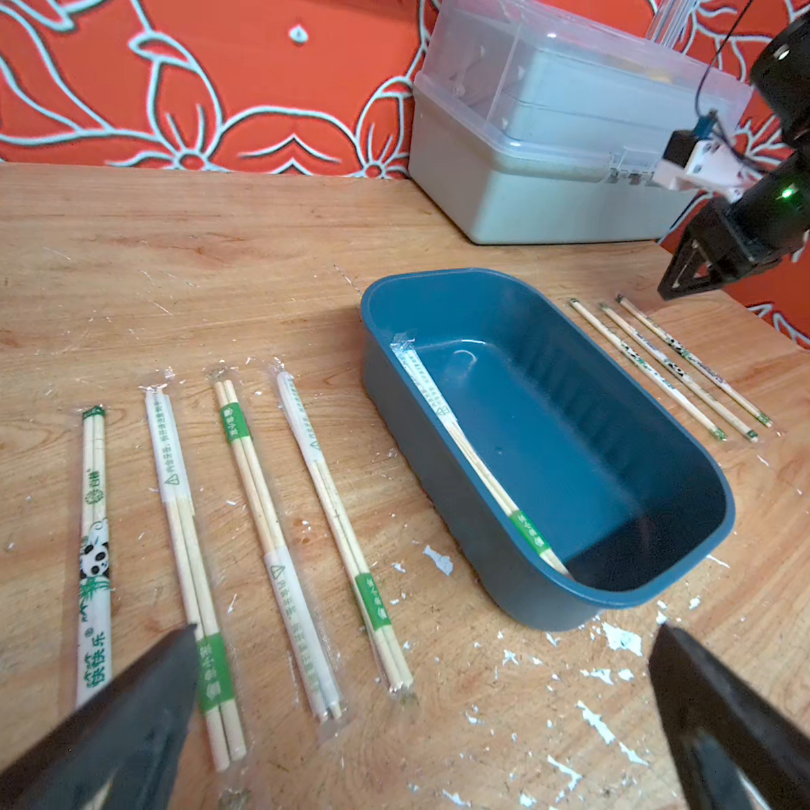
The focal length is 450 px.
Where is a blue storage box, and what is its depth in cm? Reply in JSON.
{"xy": [622, 491], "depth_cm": 32.0}
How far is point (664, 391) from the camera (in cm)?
42.6
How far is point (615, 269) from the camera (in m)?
0.588
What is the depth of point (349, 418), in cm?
31.0
